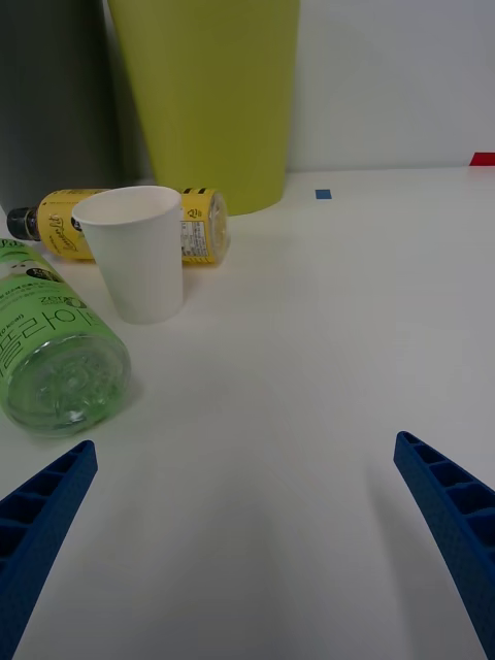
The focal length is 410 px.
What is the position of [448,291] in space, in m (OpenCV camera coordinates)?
(0.158, -0.031, 0.315)

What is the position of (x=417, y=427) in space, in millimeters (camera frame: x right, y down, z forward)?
(89, 50, 210)

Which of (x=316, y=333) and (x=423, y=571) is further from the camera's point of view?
(x=316, y=333)

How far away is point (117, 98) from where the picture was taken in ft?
1.659

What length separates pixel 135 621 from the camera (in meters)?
0.146

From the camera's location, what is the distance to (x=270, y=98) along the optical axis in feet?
1.342

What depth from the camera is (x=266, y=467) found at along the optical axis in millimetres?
196

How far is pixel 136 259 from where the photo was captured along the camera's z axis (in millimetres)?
258

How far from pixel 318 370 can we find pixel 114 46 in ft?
1.523

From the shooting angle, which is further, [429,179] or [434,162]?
[434,162]

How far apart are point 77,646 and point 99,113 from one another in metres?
0.487

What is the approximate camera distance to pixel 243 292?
329mm

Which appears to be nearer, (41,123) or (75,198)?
(75,198)

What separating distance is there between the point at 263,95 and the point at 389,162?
266 mm

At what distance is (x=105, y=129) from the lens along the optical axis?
0.471m

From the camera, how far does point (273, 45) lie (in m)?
0.381

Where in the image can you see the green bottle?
(46, 347)

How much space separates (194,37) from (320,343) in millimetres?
297
